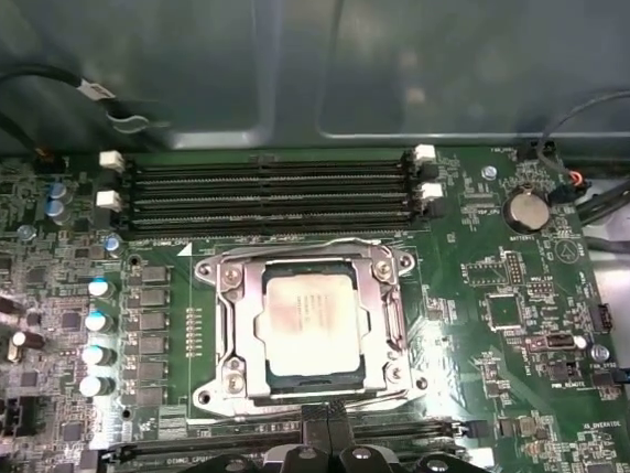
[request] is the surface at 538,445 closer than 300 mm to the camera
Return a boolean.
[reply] true
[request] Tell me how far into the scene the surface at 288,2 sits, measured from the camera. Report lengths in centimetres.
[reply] 14.6 cm
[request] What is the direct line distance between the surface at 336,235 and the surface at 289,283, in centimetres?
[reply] 3.5 cm
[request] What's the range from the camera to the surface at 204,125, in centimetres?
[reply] 20.8 cm
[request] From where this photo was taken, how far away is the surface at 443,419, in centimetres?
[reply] 18.7 cm
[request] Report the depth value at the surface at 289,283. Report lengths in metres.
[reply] 0.193 m
